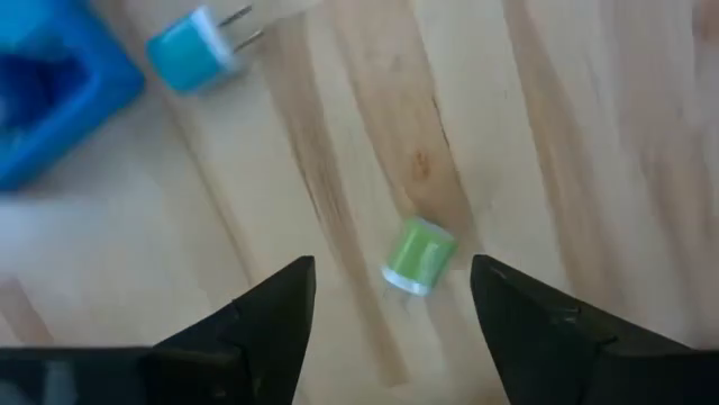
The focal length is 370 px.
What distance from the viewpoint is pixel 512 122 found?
20.4 centimetres

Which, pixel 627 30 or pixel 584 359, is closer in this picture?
pixel 584 359

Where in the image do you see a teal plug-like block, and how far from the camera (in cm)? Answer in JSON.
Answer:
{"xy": [197, 51], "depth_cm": 17.2}

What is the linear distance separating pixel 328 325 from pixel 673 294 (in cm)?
22.4

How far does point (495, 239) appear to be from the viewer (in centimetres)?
22.3

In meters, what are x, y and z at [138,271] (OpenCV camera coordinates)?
(-0.144, 0.042, 0.232)

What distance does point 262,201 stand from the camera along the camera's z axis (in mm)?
219

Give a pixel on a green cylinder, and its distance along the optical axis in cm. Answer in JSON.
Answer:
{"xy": [418, 255], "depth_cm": 20.1}

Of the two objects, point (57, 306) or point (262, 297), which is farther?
point (57, 306)

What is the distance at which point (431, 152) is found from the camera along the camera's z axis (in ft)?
0.688

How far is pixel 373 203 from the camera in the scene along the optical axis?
8.58 inches

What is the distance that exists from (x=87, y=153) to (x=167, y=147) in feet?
0.161

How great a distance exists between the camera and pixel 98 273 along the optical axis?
0.762 ft

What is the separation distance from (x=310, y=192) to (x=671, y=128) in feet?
0.688

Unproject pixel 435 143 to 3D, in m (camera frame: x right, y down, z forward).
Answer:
(0.042, -0.036, 0.208)

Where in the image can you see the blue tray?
[45,102]

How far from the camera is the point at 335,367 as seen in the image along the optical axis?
0.817ft

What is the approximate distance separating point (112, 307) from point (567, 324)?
0.887ft

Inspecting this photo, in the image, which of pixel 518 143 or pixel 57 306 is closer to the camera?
pixel 518 143

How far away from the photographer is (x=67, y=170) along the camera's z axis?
0.215 meters
